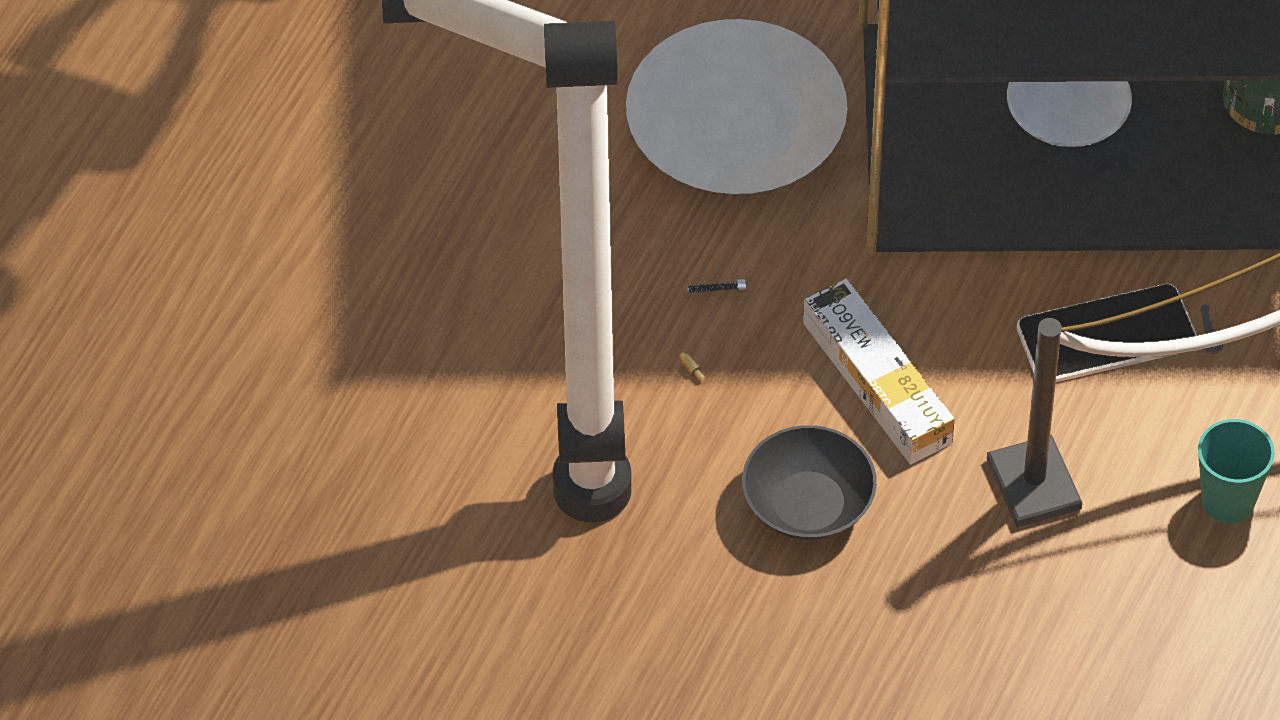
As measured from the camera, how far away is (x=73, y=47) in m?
4.932

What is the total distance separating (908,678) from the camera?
452.9cm

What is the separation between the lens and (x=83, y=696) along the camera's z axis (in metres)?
4.523

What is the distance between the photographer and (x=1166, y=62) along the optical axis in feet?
15.062

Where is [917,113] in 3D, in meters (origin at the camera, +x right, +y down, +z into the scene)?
(0.257, -0.228, 4.874)

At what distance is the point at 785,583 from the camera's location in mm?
4586

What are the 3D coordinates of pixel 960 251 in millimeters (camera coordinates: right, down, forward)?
(292, -99, 4791)

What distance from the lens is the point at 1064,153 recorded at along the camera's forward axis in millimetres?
4847

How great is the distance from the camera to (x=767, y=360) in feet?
15.493

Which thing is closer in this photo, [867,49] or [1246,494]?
[1246,494]

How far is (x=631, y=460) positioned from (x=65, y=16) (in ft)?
2.410

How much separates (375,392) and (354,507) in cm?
12.4

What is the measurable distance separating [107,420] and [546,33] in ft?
2.271

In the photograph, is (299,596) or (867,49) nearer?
(299,596)

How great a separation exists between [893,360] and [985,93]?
341 mm

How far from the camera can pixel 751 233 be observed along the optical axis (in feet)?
15.761
